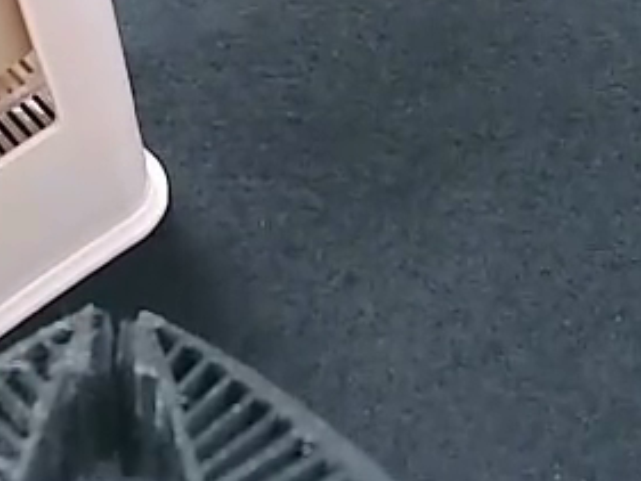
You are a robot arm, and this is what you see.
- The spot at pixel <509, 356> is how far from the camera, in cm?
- I'd say 24 cm.
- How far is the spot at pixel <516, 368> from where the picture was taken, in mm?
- It's roughly 240 mm from the lens.
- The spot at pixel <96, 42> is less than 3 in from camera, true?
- Nope.
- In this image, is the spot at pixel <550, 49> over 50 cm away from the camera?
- Nope.
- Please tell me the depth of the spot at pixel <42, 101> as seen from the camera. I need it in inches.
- Looks like 8 in.
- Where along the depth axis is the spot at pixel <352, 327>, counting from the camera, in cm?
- It's about 25 cm away.
